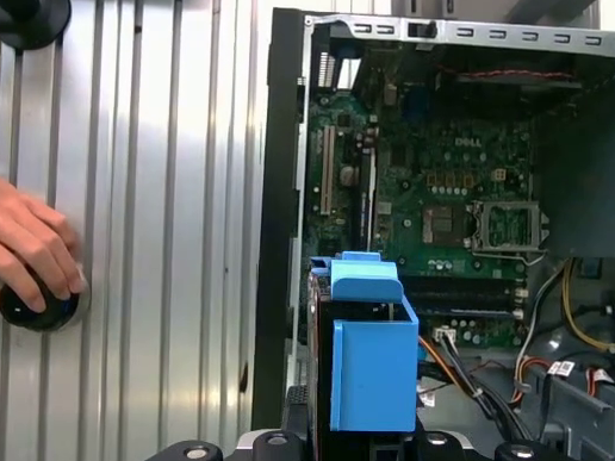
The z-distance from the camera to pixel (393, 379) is 4.4 in.
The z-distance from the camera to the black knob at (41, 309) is 16.6 in.
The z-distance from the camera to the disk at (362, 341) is 4.4 in.
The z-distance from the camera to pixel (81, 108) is 19.1 in.
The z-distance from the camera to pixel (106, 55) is 19.2 in.
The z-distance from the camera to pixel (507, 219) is 18.2 in.
